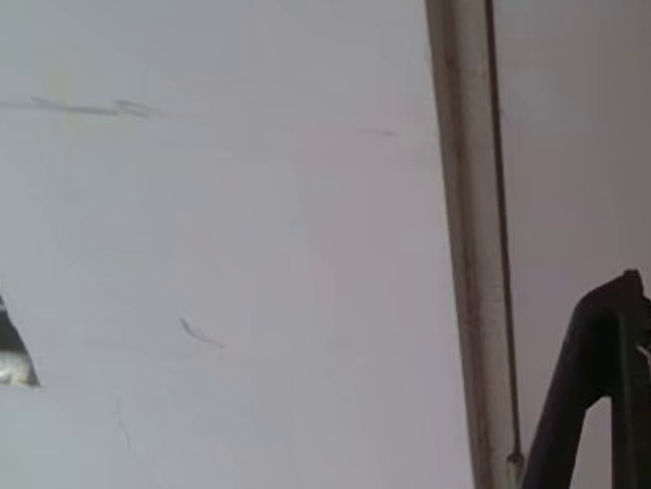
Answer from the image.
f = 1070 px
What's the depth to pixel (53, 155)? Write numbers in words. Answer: Eighty-four centimetres
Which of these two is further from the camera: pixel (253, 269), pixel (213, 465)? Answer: Pixel (213, 465)
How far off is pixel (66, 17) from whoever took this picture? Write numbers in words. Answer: Seventy-six centimetres
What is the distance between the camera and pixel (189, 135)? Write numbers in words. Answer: Seventy-eight centimetres
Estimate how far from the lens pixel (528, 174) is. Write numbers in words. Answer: Seventy-three centimetres
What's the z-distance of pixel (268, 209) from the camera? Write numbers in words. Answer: Seventy-nine centimetres
